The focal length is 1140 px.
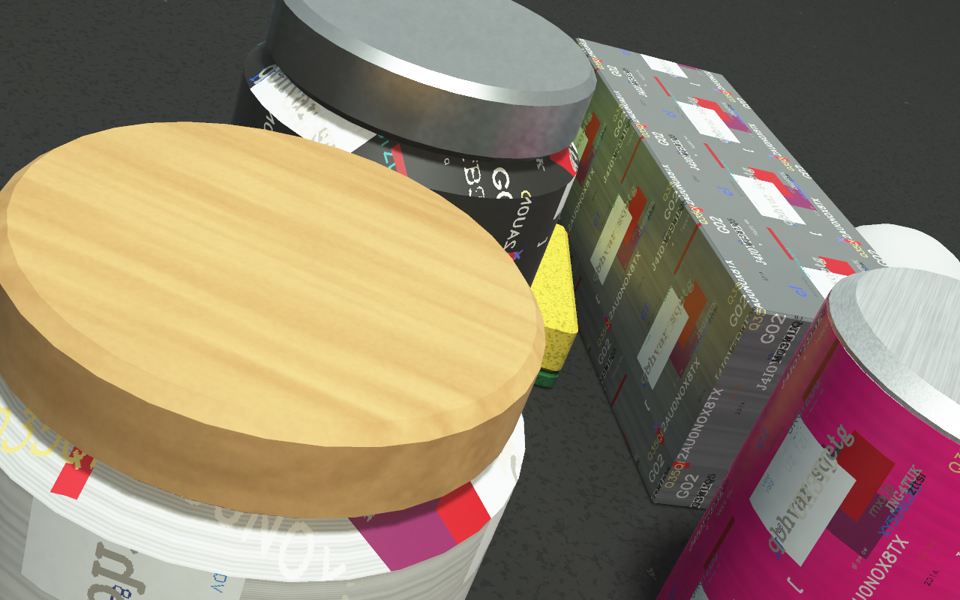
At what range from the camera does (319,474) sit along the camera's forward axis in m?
0.13

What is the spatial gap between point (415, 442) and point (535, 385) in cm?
24.6

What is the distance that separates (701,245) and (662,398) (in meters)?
0.05

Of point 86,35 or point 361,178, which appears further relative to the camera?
point 86,35

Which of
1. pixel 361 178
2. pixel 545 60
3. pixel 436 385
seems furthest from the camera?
pixel 545 60

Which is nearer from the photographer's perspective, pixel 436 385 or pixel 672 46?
pixel 436 385

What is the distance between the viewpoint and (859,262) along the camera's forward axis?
0.36 metres

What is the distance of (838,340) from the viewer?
0.23 m

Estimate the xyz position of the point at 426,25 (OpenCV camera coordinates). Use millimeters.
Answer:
(-10, -53, 220)

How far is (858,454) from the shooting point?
0.731ft

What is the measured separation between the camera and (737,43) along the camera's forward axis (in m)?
0.83

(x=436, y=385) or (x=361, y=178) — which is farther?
(x=361, y=178)

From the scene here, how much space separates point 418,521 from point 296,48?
0.10 meters

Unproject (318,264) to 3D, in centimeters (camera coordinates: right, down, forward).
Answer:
(-2.2, -0.5, 15.2)

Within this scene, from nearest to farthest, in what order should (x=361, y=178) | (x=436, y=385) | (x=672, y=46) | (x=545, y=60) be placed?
(x=436, y=385) < (x=361, y=178) < (x=545, y=60) < (x=672, y=46)

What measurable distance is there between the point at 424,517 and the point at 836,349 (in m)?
0.12

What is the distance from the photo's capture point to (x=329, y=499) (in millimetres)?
130

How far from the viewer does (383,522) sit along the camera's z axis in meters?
0.14

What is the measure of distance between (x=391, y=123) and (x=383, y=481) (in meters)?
0.09

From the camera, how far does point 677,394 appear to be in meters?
0.34

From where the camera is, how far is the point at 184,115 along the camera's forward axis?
0.46 metres

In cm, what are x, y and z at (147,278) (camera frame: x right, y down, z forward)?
(-4.0, -0.3, 13.7)

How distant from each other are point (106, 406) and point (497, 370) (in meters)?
0.05
